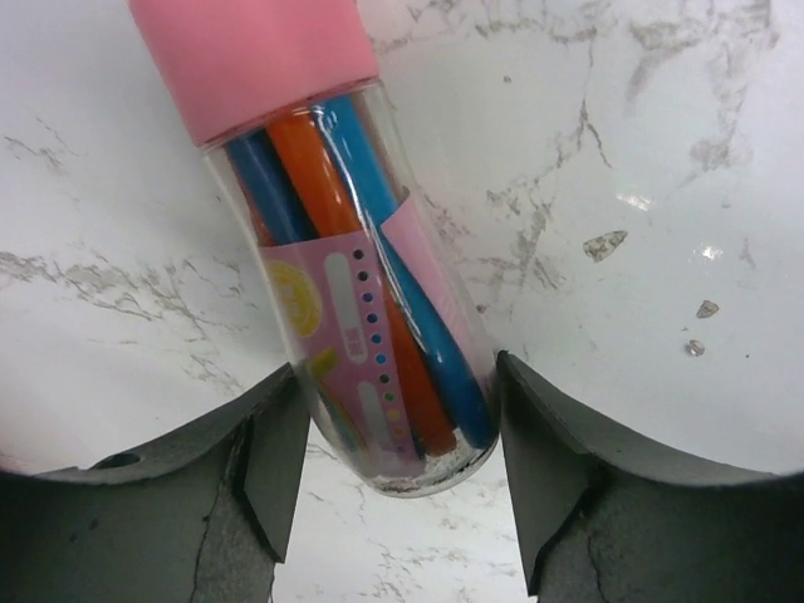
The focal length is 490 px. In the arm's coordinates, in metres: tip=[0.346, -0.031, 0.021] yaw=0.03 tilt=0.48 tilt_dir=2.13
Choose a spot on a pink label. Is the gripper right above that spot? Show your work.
Pink label: at (324, 279)
Spot straight below the gripper: (403, 364)
Error right in the image: about -0.008 m
Error up in the image: about 0.041 m
Image right, in the arm's axes = (cos(yaw), sin(yaw)) = (cos(0.03), sin(0.03)) = (1.000, 0.030)
Image up, in the arm's axes = (-sin(yaw), cos(yaw)) = (-0.030, 1.000)
Move = error right * image right + error up * image up = -0.008 * (1.000, 0.030) + 0.041 * (-0.030, 1.000) = (-0.009, 0.041) m
Target = tip + move = (0.346, -0.031) + (-0.009, 0.041) = (0.337, 0.010) m
Length of the move = sqrt((-0.009)^2 + 0.041^2) = 0.042 m
Lined up (within 0.02 m)? 0.042 >= 0.02, so no
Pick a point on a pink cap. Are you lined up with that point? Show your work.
Pink cap: at (235, 62)
Spot straight below the gripper: (403, 364)
Error right in the image: about -0.022 m
Error up in the image: about 0.083 m
Image right, in the arm's axes = (cos(yaw), sin(yaw)) = (cos(0.03), sin(0.03)) = (1.000, 0.030)
Image up, in the arm's axes = (-sin(yaw), cos(yaw)) = (-0.030, 1.000)
Move = error right * image right + error up * image up = -0.022 * (1.000, 0.030) + 0.083 * (-0.030, 1.000) = (-0.024, 0.082) m
Target = tip + move = (0.346, -0.031) + (-0.024, 0.082) = (0.322, 0.051) m
Length of the move = sqrt((-0.024)^2 + 0.082^2) = 0.085 m
Lined up (within 0.02 m)? 0.085 >= 0.02, so no
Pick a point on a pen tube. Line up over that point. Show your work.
Pen tube: at (271, 81)
Spot straight below the gripper: (403, 364)
Error right in the image: about -0.016 m
Error up in the image: about 0.080 m
Image right, in the arm's axes = (cos(yaw), sin(yaw)) = (cos(0.03), sin(0.03)) = (1.000, 0.030)
Image up, in the arm's axes = (-sin(yaw), cos(yaw)) = (-0.030, 1.000)
Move = error right * image right + error up * image up = -0.016 * (1.000, 0.030) + 0.080 * (-0.030, 1.000) = (-0.018, 0.080) m
Target = tip + move = (0.346, -0.031) + (-0.018, 0.080) = (0.328, 0.049) m
Length of the move = sqrt((-0.018)^2 + 0.080^2) = 0.082 m
Lined up before moving (within 0.02 m)? 0.082 >= 0.02, so no
